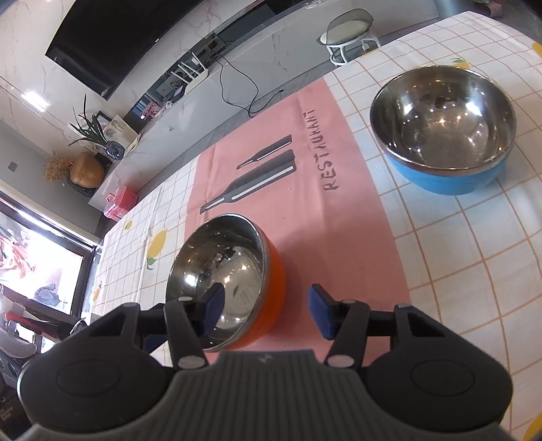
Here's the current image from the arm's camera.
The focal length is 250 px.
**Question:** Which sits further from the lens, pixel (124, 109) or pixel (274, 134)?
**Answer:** pixel (124, 109)

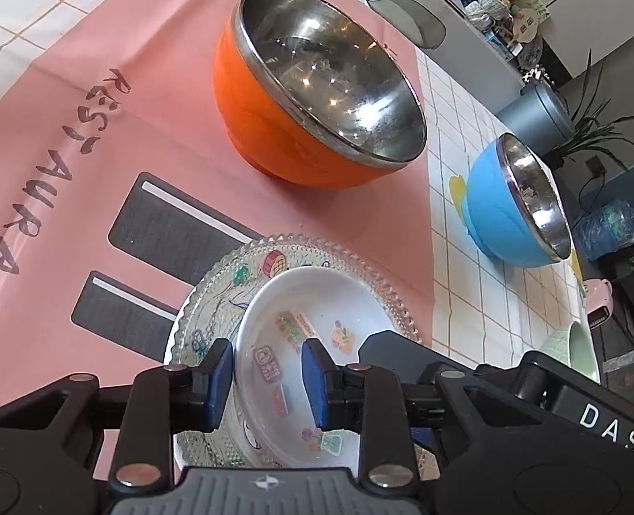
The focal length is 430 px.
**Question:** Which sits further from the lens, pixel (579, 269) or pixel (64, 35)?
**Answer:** pixel (579, 269)

